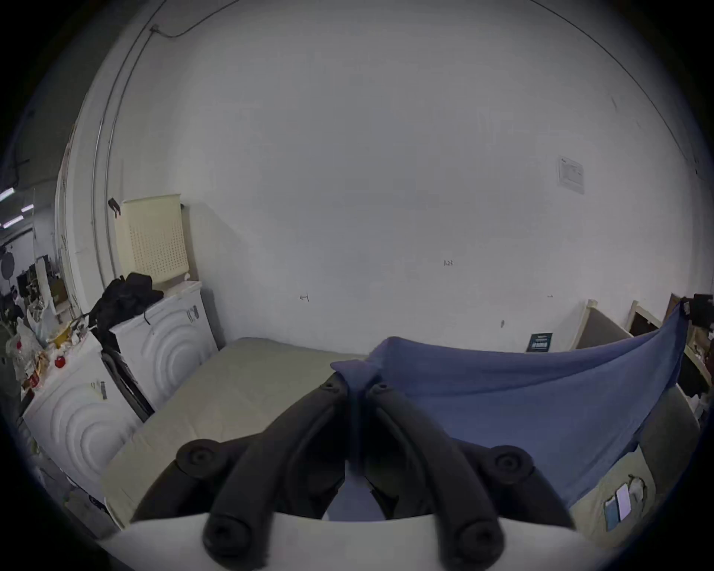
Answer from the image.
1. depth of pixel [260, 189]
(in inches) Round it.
32 inches.
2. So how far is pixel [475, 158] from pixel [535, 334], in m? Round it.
0.93 meters.
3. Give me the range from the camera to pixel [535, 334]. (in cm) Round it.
85 centimeters.
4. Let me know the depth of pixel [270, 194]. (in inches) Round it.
33 inches.
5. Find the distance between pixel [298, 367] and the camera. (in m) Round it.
0.87 meters.
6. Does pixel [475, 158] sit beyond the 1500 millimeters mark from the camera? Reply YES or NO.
NO.
